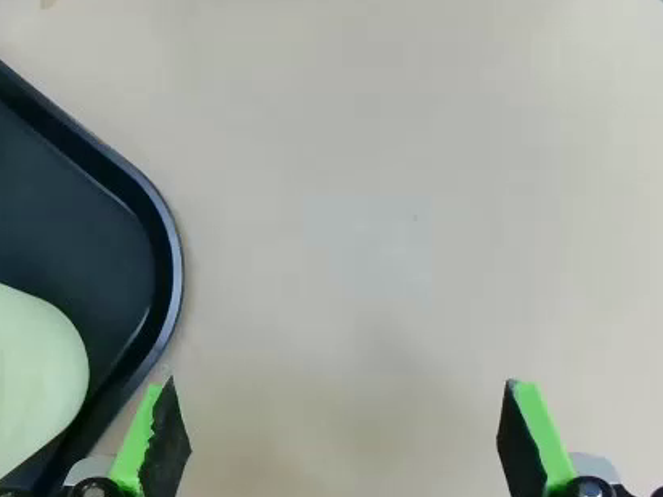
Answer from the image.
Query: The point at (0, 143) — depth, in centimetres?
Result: 23.8 cm
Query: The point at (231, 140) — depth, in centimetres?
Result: 25.6 cm
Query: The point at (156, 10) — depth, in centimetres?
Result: 26.0 cm
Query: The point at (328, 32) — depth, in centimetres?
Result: 26.9 cm
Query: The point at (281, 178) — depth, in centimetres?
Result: 25.7 cm
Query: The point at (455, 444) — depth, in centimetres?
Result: 25.2 cm
